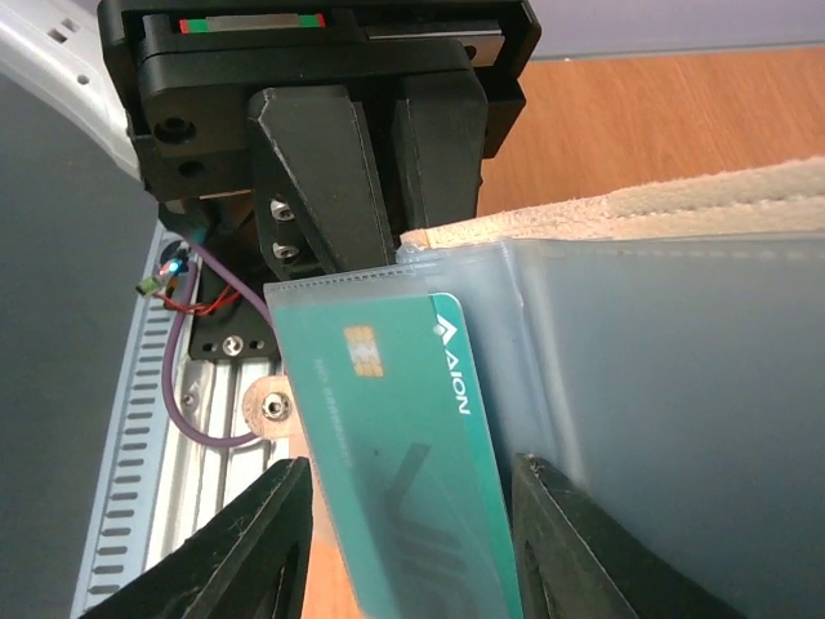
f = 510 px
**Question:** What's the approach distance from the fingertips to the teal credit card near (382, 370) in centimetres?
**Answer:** 1.2

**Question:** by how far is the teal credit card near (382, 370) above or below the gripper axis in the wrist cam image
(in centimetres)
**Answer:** 1.8 up

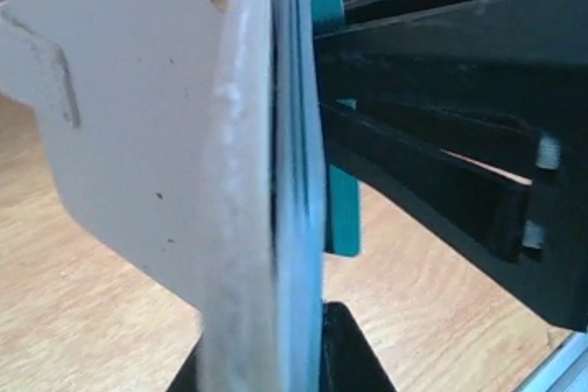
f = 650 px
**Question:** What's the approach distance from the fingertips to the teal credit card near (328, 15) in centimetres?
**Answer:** 4.9

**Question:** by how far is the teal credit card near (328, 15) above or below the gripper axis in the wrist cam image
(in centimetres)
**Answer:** 3.4 up

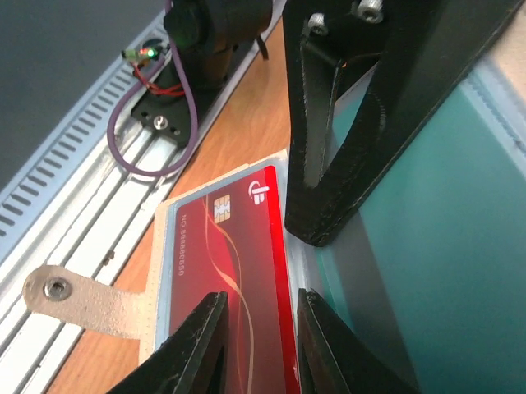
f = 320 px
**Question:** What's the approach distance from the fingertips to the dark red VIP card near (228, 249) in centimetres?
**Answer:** 2.6

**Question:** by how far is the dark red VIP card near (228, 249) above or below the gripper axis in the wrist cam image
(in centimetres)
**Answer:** 0.3 up

